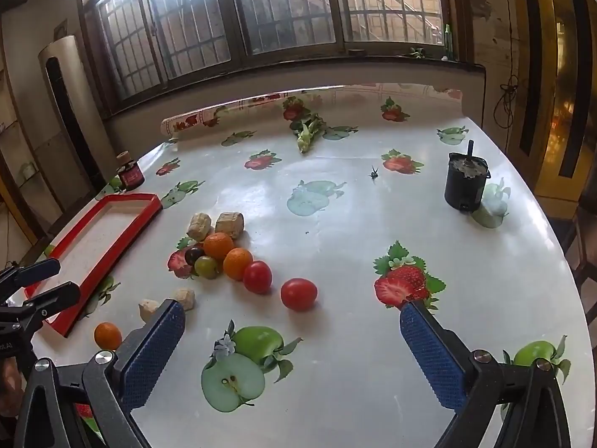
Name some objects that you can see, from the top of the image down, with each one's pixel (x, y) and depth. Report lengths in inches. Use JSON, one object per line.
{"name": "green bottle", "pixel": [447, 42], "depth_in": 33.4}
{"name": "green vegetable", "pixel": [311, 126], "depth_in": 18.3}
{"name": "dark glass jar", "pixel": [130, 174], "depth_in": 21.3}
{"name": "beige food chunk", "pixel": [232, 224], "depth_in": 11.6}
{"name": "beige food chunk", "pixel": [200, 224], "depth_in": 12.1}
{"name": "small orange fruit", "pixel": [216, 246], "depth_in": 9.8}
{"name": "dark purple grape", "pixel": [192, 254], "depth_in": 10.6}
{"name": "small orange fruit", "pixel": [234, 263], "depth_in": 9.0}
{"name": "red rectangular tray", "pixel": [107, 263], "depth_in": 12.8}
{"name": "green grape", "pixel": [205, 266], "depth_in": 10.0}
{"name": "red tomato", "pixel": [257, 278], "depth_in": 8.5}
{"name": "red tomato", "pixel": [298, 294], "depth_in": 7.5}
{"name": "beige food chunk", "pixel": [186, 297], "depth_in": 9.4}
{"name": "beige food chunk", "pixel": [147, 308], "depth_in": 9.0}
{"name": "small orange fruit", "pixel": [107, 336], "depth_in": 8.6}

